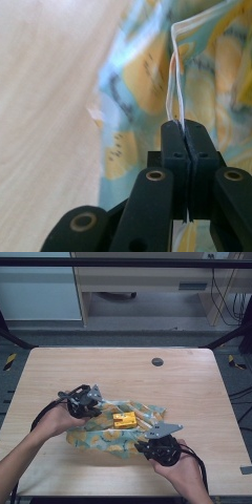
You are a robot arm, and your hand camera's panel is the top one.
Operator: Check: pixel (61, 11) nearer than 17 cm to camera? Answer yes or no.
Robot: no
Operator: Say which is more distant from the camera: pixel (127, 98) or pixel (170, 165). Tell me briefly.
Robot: Pixel (127, 98).
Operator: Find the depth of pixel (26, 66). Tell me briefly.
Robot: Approximately 22.4 cm.
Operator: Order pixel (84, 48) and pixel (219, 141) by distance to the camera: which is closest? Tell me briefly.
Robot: Pixel (219, 141) sits closer.
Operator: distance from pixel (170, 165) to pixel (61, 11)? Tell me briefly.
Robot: Close to 20.7 cm.
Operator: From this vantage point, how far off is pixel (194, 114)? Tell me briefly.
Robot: Approximately 17.2 cm.
